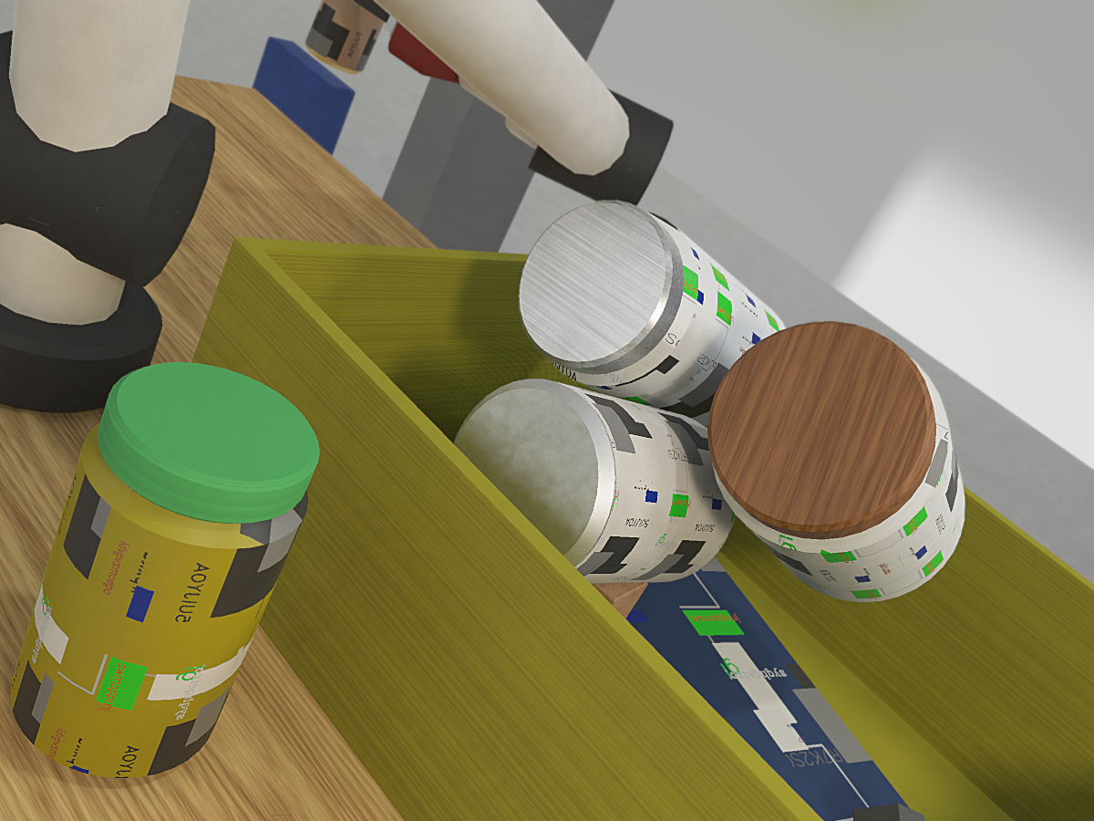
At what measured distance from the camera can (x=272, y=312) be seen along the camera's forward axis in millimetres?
406

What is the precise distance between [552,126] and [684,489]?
1.154 ft

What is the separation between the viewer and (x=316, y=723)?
1.301ft

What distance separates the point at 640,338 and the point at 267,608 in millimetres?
177

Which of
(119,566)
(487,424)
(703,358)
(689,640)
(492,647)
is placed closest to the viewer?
(119,566)

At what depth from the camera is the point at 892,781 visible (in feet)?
1.695

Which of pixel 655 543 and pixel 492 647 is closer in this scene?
pixel 492 647

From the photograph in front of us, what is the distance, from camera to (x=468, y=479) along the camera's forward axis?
1.136ft

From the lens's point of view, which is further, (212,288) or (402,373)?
(212,288)

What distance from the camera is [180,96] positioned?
2.865ft

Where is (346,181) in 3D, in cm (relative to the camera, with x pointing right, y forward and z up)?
(-16.1, 87.8, 18.4)

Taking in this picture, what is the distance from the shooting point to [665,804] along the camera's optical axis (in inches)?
12.03

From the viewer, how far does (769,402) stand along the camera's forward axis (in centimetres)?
40.0

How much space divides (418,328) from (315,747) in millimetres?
204

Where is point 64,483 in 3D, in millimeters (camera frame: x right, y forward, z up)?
(-196, 444, -29)

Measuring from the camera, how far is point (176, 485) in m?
0.287

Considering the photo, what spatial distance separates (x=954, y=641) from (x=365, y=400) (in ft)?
1.107
